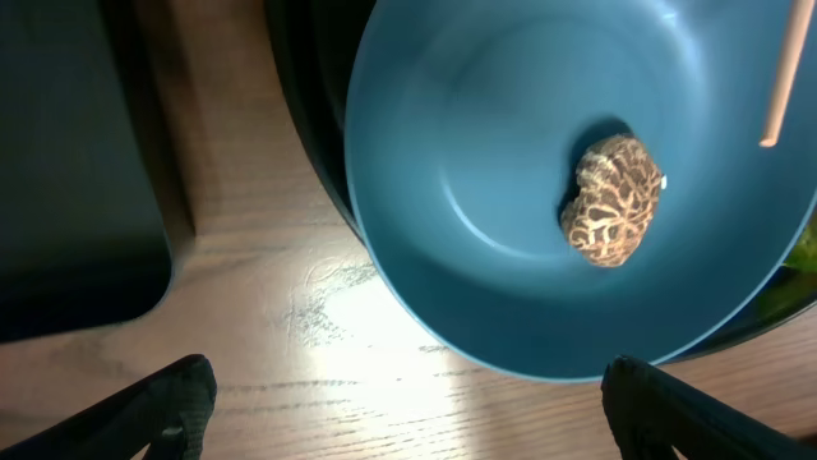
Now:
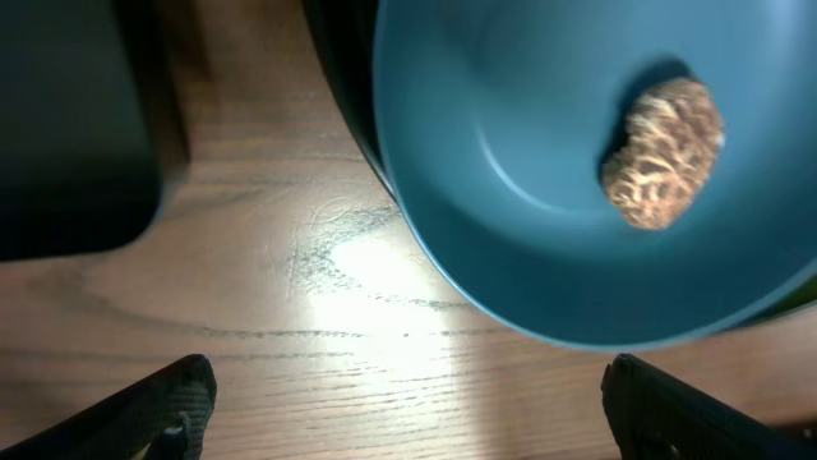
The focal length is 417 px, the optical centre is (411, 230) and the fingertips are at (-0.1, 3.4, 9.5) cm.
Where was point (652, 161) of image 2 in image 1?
[600, 209]
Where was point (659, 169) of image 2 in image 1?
[607, 215]
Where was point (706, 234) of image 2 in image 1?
[660, 268]
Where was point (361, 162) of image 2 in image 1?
[345, 225]
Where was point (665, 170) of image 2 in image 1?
[613, 215]
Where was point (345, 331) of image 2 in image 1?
[341, 379]
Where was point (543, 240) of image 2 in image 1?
[515, 284]
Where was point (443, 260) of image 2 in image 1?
[420, 309]
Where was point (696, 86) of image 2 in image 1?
[630, 142]
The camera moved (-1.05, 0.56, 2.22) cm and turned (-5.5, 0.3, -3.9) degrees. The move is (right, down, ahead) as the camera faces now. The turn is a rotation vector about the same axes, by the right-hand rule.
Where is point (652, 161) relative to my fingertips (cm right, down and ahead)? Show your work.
In image 1: (600, 209)
Lens distortion: small
Corrected for the turn = (600, 209) rotated by (5.5, -0.3, 3.9) degrees = (601, 182)
Parallax in x = 601 - 652 = -51 px
Pixels from centre = 601 - 411 = 190 px
Depth = (focal length * move right - pixels from centre * move ahead) / parallax = (417 * (-1.05) - 190 * 2.22) / (-51) = (-437.85 - 421.8) / (-51) = -859.65 / (-51) = 16.9 cm
Right of the camera = (x - centre x) * depth / focal length = (652 - 411) * 16.9 / 417 = 9.8 cm
Down from the camera = (y - centre y) * depth / focal length = (161 - 230) * 16.9 / 417 = -2.8 cm
From the fingertips = (right, down, depth) - fingertips = (9.8, -2.8, 16.9) - (-0.1, 3.4, 9.5) = (9.9, -6.2, 7.4) cm
Between the fingers? no
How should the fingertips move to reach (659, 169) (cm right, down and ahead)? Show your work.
In image 1: (607, 215)
Lens distortion: small
Corrected for the turn = (607, 215) rotated by (5.5, -0.3, 3.9) degrees = (608, 188)
Parallax in x = 608 - 659 = -51 px
Pixels from centre = 608 - 411 = 197 px
Depth = (focal length * move right - pixels from centre * move ahead) / parallax = (417 * (-1.05) - 197 * 2.22) / (-51) = (-437.85 - 437.34) / (-51) = -875.19 / (-51) = 17.2 cm
Right of the camera = (x - centre x) * depth / focal length = (659 - 411) * 17.2 / 417 = 10.2 cm
Down from the camera = (y - centre y) * depth / focal length = (169 - 230) * 17.2 / 417 = -2.5 cm
From the fingertips = (right, down, depth) - fingertips = (10.2, -2.5, 17.2) - (-0.1, 3.4, 9.5) = (10.3, -5.9, 7.7) cm
Between the fingers? no
